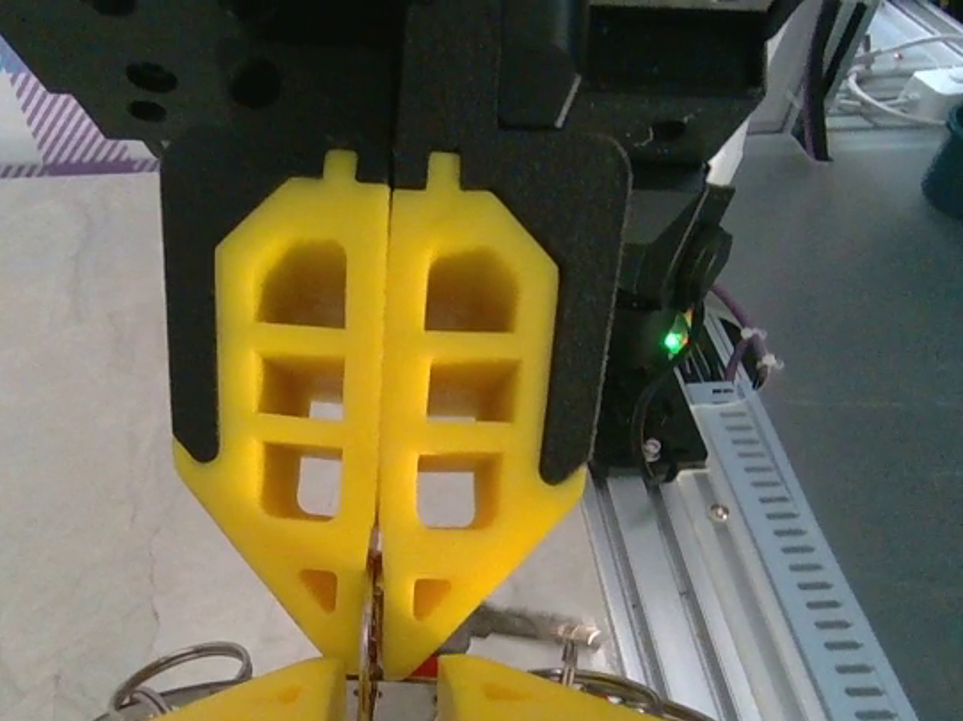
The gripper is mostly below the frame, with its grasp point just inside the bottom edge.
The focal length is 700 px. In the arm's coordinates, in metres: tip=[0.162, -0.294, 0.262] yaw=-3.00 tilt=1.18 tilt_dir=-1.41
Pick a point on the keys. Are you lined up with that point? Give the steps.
Keys: at (398, 716)
Spot straight below the gripper: (390, 692)
Error right in the image ≈ 0.001 m
Error up in the image ≈ 0.000 m
Image right, in the arm's axes = (cos(yaw), sin(yaw)) = (cos(-3.00), sin(-3.00)) = (-0.990, -0.141)
Image up, in the arm's axes = (-sin(yaw), cos(yaw)) = (0.141, -0.990)
Move = error right × image right + error up × image up = 0.001 × (-0.990, -0.141) + 0.000 × (0.141, -0.990) = (-0.001, 0.000) m
Target = tip + move = (0.162, -0.294) + (-0.001, 0.000) = (0.161, -0.294) m
Distance to move = √((-0.001)² + 0.000²) = 0.001 m
Lined up (within 0.02 m)? 0.001 < 0.02, so yes
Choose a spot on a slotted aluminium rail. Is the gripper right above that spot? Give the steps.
Slotted aluminium rail: at (715, 535)
Spot straight below the gripper: (390, 692)
Error right in the image ≈ 0.175 m
Error up in the image ≈ 0.176 m
Image right, in the arm's axes = (cos(yaw), sin(yaw)) = (cos(-3.00), sin(-3.00)) = (-0.990, -0.141)
Image up, in the arm's axes = (-sin(yaw), cos(yaw)) = (0.141, -0.990)
Move = error right × image right + error up × image up = 0.175 × (-0.990, -0.141) + 0.176 × (0.141, -0.990) = (-0.148, -0.199) m
Target = tip + move = (0.162, -0.294) + (-0.148, -0.199) = (0.014, -0.493) m
Distance to move = √((-0.148)² + (-0.199)²) = 0.248 m
Lined up (within 0.02 m)? 0.248 ≥ 0.02, so no
